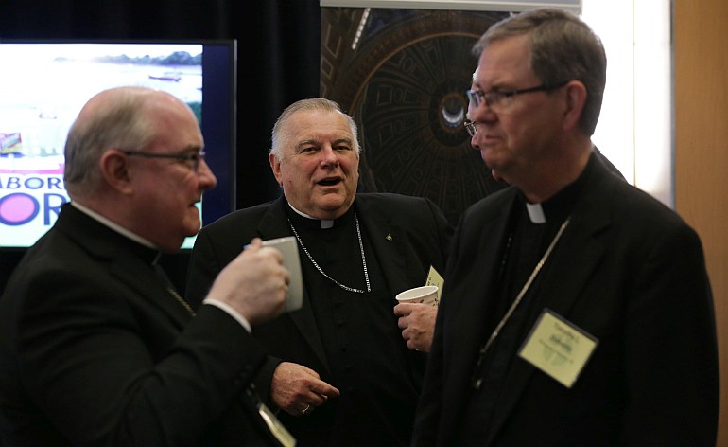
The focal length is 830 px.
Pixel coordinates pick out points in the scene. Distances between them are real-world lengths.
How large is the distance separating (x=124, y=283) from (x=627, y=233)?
1.01 metres

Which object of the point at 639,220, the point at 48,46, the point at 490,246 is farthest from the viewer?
the point at 48,46

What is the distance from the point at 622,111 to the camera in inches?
196

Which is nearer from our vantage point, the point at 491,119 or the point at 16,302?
the point at 16,302

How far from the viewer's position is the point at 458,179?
4.49 meters

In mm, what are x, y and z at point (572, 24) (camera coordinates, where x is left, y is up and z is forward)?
(-458, 437, 1820)

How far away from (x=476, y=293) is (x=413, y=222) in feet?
3.66

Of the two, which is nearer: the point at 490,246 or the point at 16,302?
the point at 16,302

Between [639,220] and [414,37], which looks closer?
[639,220]

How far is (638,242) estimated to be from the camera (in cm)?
165

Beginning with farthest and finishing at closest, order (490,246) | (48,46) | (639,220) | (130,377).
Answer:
(48,46) > (490,246) > (639,220) > (130,377)

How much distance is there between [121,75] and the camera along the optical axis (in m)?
4.37

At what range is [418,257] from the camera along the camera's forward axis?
296 centimetres

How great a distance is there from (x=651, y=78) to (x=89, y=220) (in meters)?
3.90

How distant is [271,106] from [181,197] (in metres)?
2.96

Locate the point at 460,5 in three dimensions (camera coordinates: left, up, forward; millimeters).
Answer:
(-522, 1173, 4465)

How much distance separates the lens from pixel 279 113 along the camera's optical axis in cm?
461

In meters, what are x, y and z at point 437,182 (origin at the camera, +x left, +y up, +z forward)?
(-0.40, 0.22, 4.48)

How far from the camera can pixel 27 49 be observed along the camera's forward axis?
4.35 meters

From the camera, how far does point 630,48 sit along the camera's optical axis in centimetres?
498

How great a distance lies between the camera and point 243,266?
1559mm

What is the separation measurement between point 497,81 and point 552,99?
0.41 ft

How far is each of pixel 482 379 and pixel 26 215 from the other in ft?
10.6
